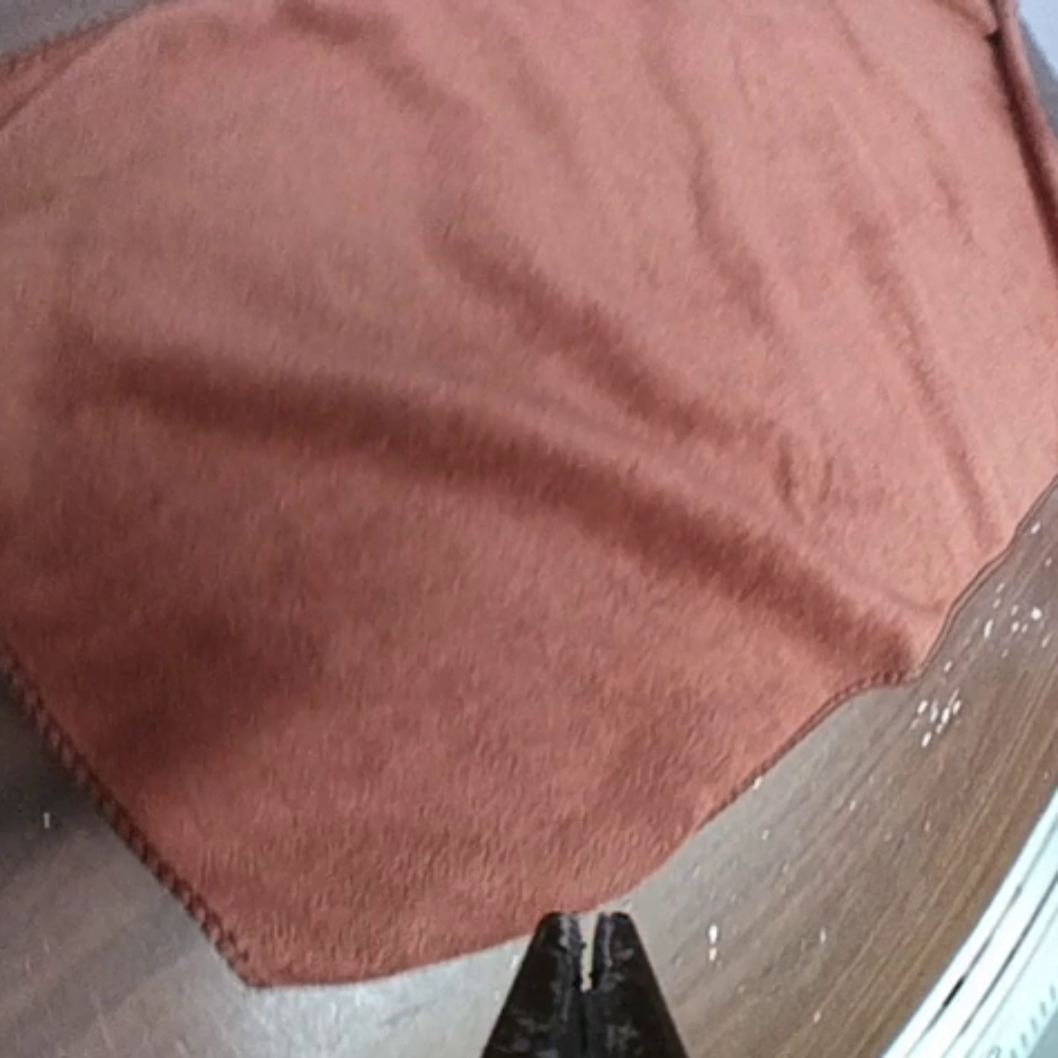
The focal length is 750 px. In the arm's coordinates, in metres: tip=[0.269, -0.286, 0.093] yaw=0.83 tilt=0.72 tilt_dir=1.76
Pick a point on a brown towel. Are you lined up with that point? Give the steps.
Brown towel: pixel (440, 418)
Spot straight below the gripper: (415, 821)
Gap right in the image ≈ 0.004 m
Gap up in the image ≈ 0.098 m
Image right, in the arm's axes = (cos(yaw), sin(yaw)) = (cos(0.83), sin(0.83)) = (0.675, 0.738)
Image up, in the arm's axes = (-sin(yaw), cos(yaw)) = (-0.738, 0.675)
Move = gap right × image right + gap up × image up = 0.004 × (0.675, 0.738) + 0.098 × (-0.738, 0.675) = (-0.070, 0.069) m
Goal = tip + move = (0.269, -0.286) + (-0.070, 0.069) = (0.199, -0.217) m
Distance to move = √((-0.070)² + 0.069²) = 0.098 m
Lined up (within 0.02 m)? 0.098 ≥ 0.02, so no
